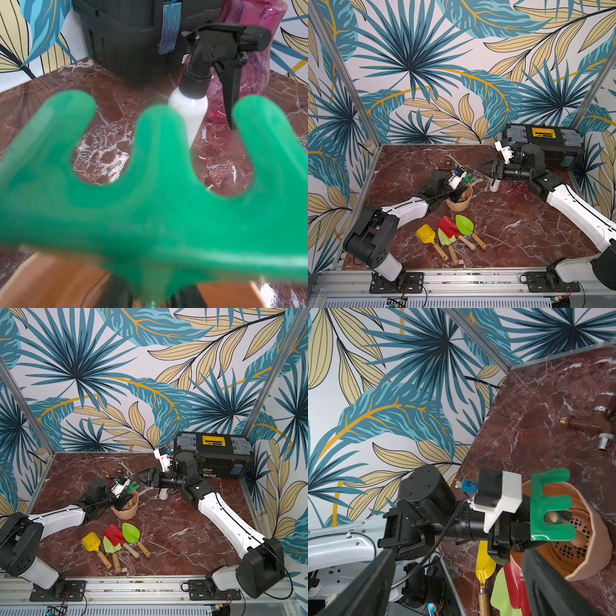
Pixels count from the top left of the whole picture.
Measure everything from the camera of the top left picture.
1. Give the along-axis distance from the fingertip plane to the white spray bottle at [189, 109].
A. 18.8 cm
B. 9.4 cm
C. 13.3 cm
C.
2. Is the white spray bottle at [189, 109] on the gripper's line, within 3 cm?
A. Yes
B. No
B.
